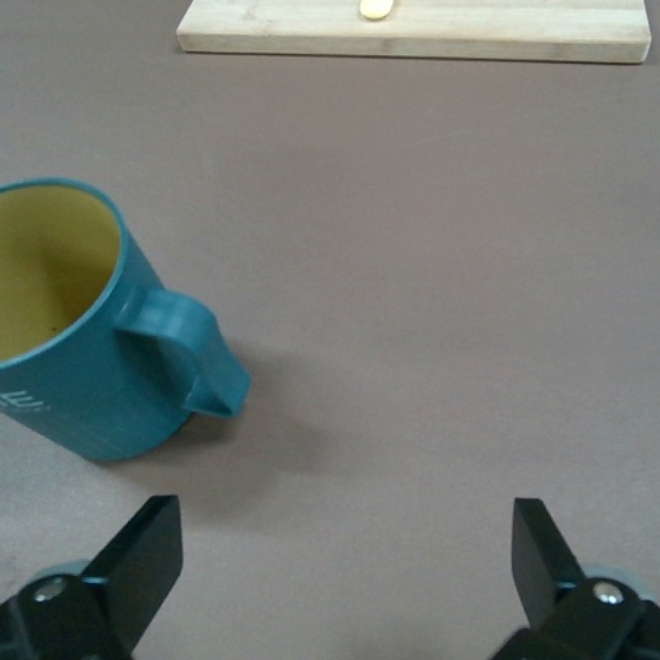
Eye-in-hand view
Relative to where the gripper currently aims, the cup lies 6 inches to the left and 2 inches up.
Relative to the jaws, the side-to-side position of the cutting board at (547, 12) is 5 inches to the right.
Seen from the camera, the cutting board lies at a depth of 15 inches.
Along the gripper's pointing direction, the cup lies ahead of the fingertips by 4 inches.
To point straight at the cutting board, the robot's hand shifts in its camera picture up.
